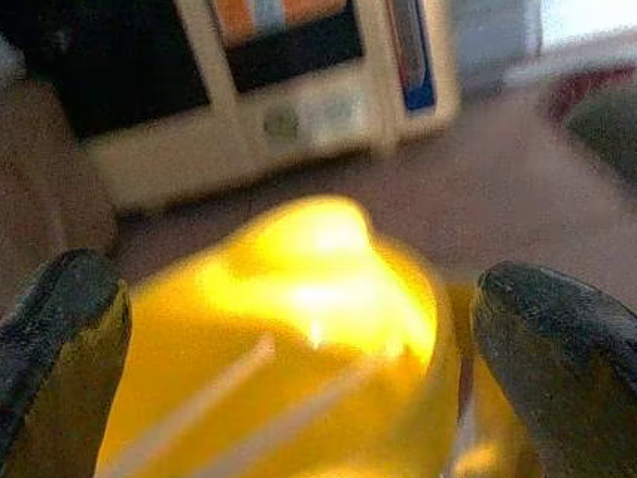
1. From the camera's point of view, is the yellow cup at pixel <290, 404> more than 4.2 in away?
Yes.
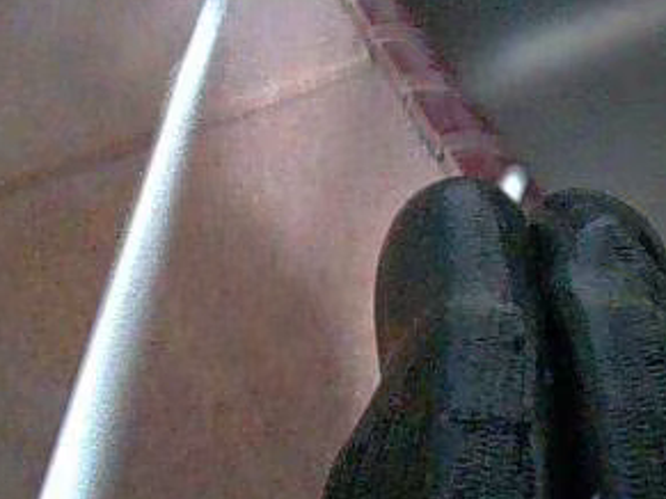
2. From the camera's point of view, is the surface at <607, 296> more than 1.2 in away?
Yes.
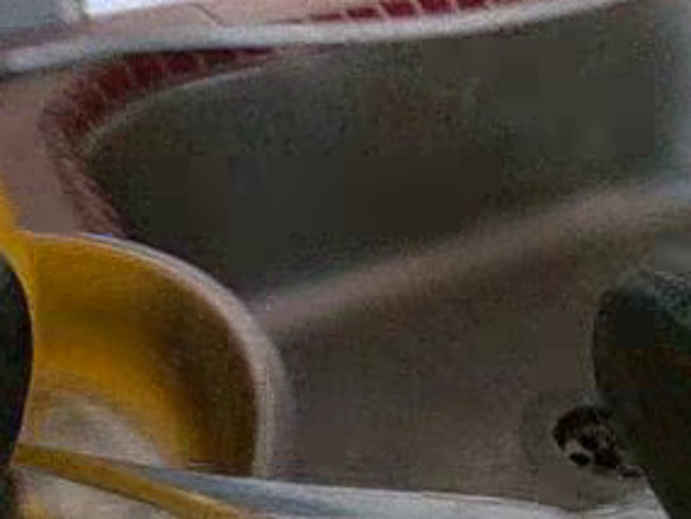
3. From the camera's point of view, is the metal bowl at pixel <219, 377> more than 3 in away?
Yes.
